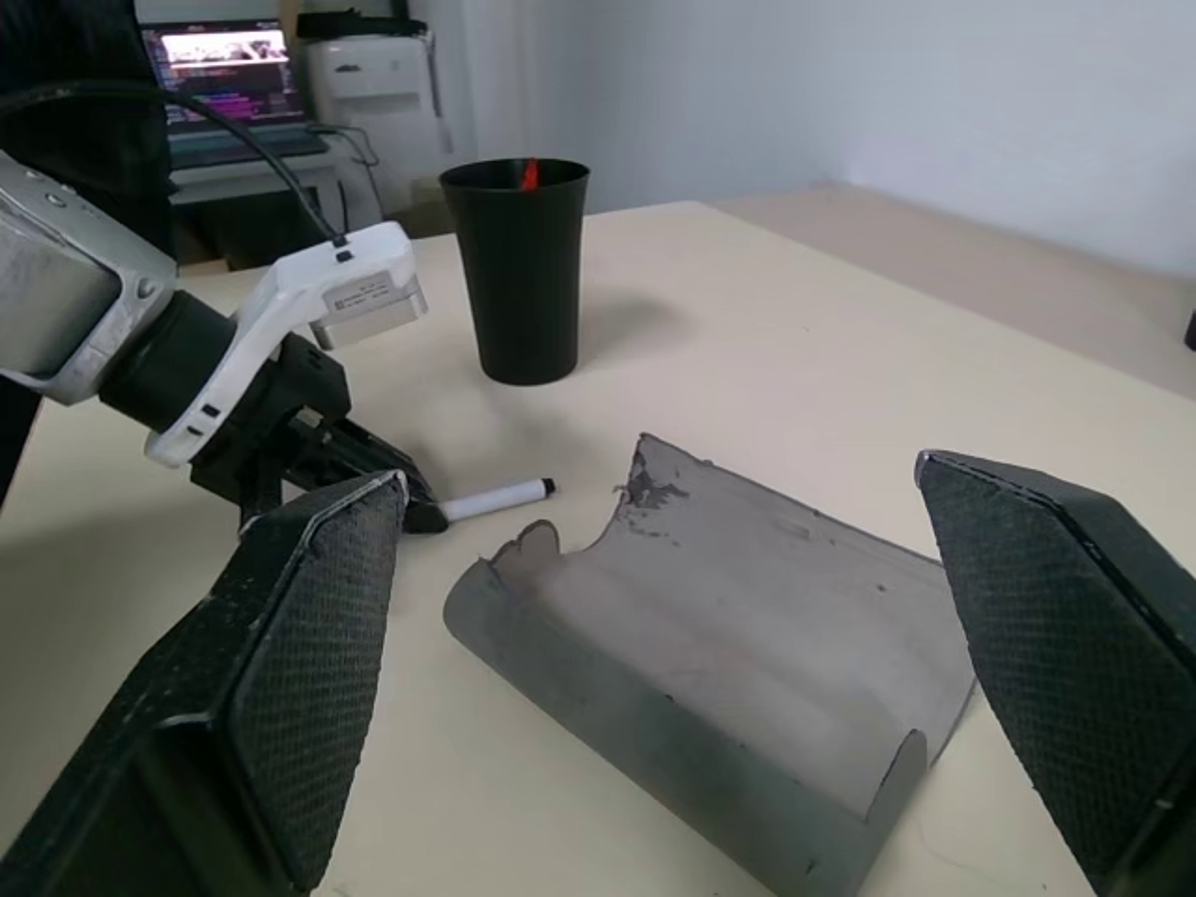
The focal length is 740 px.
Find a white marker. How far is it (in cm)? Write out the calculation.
Position in the image: (537, 490)
Opposite edges: (443, 513), (554, 486)
Apparent size = sqrt((554 - 443)^2 + (513 - 486)^2) = 114 px
True size ≈ 5.2 cm
Depth = focal length * true size / apparent size = 740 * 5.2 / 114 = 33.8 cm
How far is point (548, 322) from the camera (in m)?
0.422
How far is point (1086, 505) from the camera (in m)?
0.074
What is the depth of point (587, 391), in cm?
43.2
